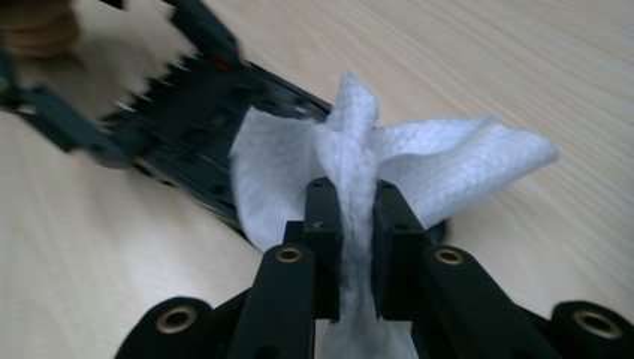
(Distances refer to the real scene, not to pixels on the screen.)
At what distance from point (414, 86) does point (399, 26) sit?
0.061m

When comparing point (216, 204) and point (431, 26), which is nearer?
point (216, 204)

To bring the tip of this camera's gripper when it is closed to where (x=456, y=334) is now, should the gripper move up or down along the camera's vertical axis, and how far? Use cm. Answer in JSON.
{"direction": "down", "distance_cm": 1.7}

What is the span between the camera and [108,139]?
0.125m

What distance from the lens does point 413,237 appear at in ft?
0.229

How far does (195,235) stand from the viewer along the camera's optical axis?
14.5cm

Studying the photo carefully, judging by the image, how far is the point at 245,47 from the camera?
21.8 cm

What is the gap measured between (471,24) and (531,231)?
15.6cm

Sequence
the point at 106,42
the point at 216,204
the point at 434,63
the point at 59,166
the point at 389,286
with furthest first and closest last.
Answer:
the point at 106,42 → the point at 434,63 → the point at 59,166 → the point at 216,204 → the point at 389,286

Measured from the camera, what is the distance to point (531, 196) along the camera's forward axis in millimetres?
151

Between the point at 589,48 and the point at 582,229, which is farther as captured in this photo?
the point at 589,48

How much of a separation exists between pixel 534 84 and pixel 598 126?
0.040 m

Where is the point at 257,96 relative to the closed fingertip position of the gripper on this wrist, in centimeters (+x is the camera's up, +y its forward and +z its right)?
(4.5, 3.9, -3.6)

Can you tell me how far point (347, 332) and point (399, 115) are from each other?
129mm

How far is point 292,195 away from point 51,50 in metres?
0.193

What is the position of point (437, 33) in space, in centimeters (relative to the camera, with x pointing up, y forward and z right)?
(10.0, 22.1, 8.3)

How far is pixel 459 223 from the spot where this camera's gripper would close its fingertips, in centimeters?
6.5

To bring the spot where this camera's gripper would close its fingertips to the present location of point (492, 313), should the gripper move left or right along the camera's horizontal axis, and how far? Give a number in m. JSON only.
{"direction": "right", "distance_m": 0.019}

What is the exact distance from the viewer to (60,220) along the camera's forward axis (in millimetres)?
151

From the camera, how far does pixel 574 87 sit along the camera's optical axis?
19.0 centimetres

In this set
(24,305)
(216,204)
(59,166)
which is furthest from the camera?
(59,166)

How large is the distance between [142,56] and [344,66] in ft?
0.443

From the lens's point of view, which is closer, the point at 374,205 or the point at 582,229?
the point at 374,205

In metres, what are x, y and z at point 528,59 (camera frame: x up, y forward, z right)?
(0.076, 0.205, 0.135)

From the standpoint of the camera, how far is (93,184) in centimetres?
16.1

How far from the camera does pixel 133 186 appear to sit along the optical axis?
16.0 cm

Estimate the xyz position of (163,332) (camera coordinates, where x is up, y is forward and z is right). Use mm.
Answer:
(-24, 50, -24)
